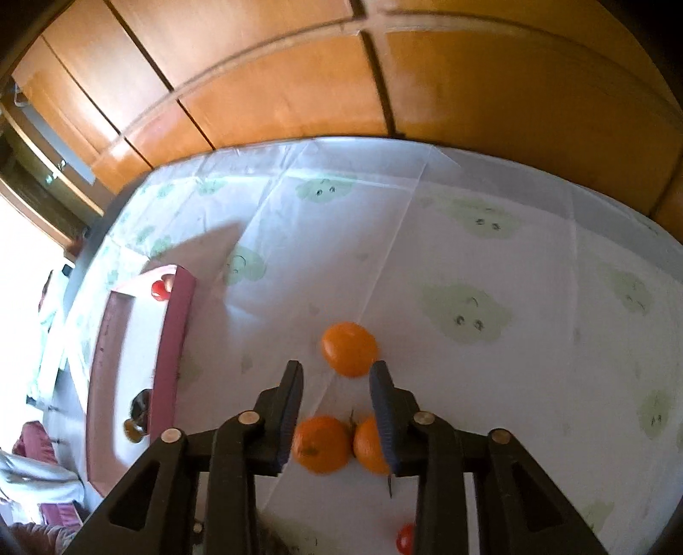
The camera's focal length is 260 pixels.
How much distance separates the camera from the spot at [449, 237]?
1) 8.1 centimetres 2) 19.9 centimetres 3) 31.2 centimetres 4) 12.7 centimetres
2
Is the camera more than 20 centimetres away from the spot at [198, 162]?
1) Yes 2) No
1
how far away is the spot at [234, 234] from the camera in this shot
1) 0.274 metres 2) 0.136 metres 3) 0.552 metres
1
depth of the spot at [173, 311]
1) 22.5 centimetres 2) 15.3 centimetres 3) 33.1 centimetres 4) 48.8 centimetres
1
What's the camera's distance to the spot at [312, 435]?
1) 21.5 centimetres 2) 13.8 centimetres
2
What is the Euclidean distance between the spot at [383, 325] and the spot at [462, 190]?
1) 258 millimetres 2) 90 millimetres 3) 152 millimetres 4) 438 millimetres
3
